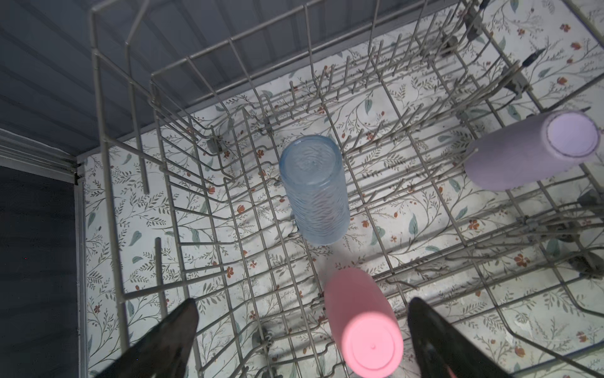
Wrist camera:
Query: Tell me the sideways offset of the blue cup located at (311, 167) relative to the end effector. Report lengths in millimeters.
Result: right 10 mm
Query: Left/right offset of the lavender tumbler located at (550, 142) with respect to the end effector in millimeters?
Result: right 248 mm
Query: What is the up/down distance the TCP must travel in the tool frame to align with the lavender tumbler located at (550, 142) in millimeters?
Result: up 32 mm
Query: How far must the arm move sideways so the gripper is aligned with the pink cup located at (366, 332) in millimeters?
Result: right 61 mm
